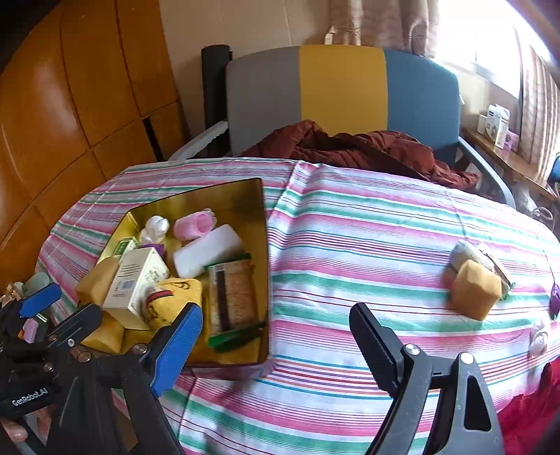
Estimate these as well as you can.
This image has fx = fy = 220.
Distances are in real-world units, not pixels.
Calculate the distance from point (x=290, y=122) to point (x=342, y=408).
1010 mm
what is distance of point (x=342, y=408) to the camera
150 mm
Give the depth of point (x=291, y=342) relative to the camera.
206 mm
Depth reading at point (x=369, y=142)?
492 mm
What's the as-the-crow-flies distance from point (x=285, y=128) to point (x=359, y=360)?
618 mm
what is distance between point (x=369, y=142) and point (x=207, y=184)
429 mm
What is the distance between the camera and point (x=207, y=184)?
460 mm
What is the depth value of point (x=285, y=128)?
583 mm
